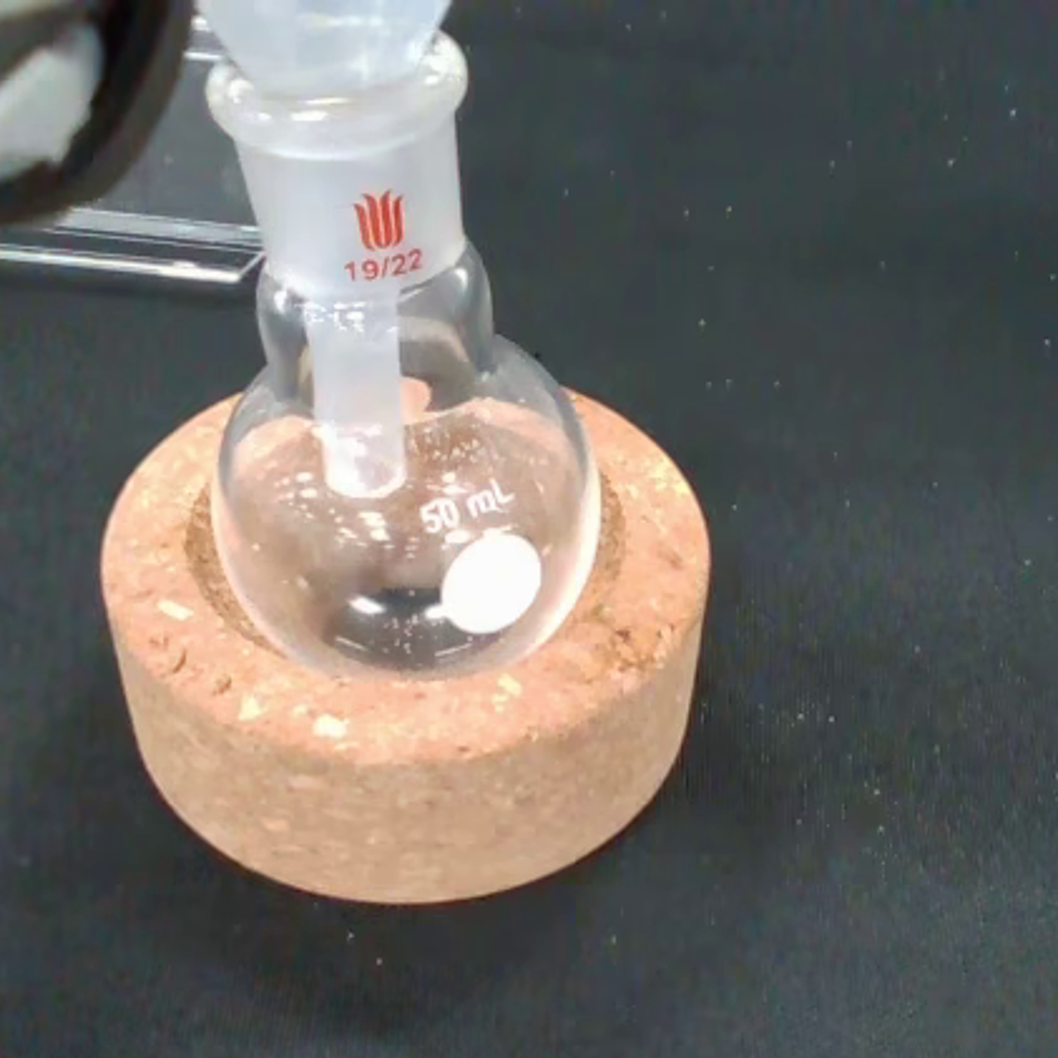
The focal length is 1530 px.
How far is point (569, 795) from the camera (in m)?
0.188
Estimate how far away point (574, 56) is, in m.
0.379
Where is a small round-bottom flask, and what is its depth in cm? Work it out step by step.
Position in the image: (405, 488)
Edges: (349, 99), (429, 674)
Size in pixels = sqrt((429 - 349)**2 + (674 - 99)**2) = 581 px
True size ~ 6.5 cm
Depth = focal length * true size / size in pixels = 1530 * 6.5 / 581 = 17.1 cm
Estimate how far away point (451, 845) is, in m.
0.186
